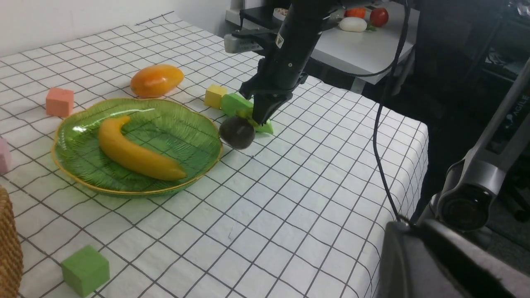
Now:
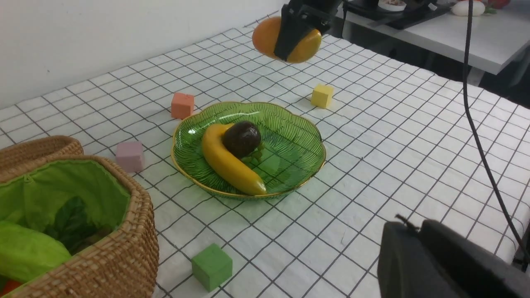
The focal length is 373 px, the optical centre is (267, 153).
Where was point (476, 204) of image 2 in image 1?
[352, 195]
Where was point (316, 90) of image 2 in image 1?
[210, 91]
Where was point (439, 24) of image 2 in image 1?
[328, 37]
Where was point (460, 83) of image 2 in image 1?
[343, 90]
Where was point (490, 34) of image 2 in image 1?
[370, 47]
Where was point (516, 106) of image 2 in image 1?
[388, 111]
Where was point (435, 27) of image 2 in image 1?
[324, 39]
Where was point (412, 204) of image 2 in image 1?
[297, 198]
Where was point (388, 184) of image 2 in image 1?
[276, 180]
